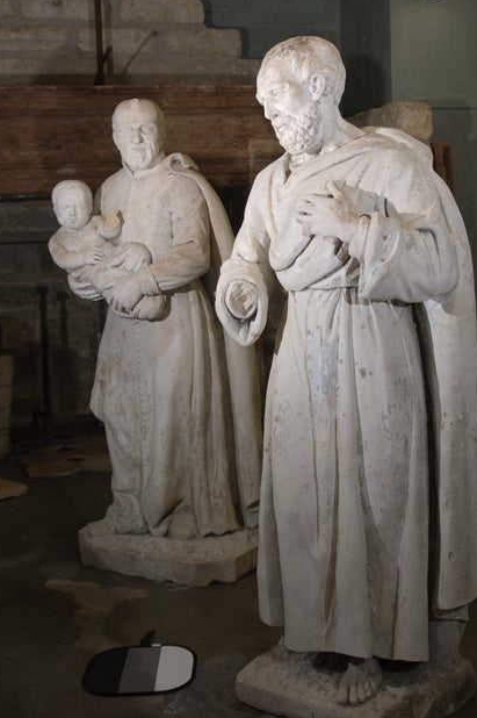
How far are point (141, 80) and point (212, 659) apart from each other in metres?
5.44

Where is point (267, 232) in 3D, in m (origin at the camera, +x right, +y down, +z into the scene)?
(0.10, -0.41, 3.15)

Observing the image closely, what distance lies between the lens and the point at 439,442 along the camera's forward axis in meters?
3.01

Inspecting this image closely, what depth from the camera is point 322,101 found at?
114 inches

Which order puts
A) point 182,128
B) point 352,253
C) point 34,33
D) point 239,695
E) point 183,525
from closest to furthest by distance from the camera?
point 352,253, point 239,695, point 183,525, point 182,128, point 34,33

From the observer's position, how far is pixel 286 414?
3.07 metres

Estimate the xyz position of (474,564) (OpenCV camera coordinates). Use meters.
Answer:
(0.76, 0.66, 3.08)

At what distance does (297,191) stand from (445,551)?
1218 mm

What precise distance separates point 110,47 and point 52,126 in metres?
2.33

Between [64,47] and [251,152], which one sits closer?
[251,152]

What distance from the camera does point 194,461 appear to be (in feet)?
15.1

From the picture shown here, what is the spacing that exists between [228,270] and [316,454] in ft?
2.16

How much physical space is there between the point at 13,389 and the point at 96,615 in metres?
3.84

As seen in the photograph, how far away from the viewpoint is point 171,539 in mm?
4622

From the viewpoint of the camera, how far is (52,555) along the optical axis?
16.3ft

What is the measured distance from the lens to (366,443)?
2959 mm

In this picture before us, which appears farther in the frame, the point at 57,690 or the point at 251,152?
the point at 251,152

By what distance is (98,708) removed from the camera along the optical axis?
3442mm

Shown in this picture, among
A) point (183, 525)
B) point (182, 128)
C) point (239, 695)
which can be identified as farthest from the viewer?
point (182, 128)

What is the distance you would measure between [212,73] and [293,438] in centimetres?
566

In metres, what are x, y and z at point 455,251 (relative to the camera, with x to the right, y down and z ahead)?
(0.65, -0.32, 2.85)

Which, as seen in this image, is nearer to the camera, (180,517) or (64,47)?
(180,517)

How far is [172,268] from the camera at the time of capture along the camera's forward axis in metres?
4.27
